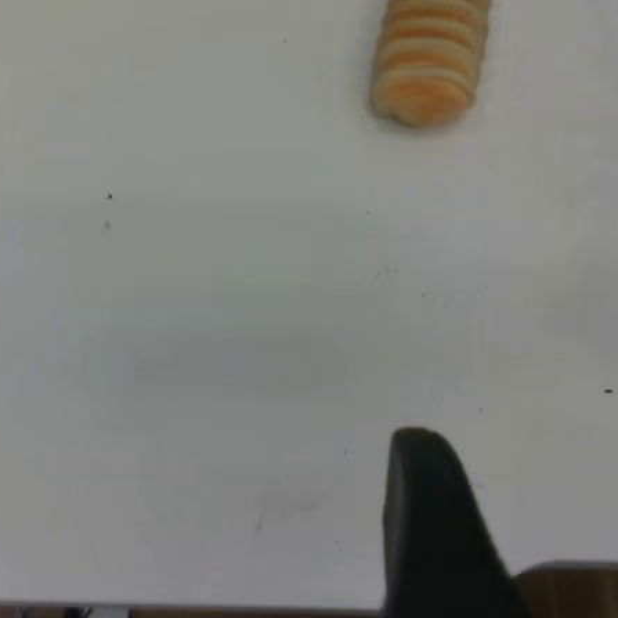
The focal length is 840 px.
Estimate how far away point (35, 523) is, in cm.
42.2
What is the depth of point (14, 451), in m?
0.438
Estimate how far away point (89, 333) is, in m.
0.468
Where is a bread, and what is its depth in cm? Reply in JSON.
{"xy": [433, 38], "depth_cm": 51.2}
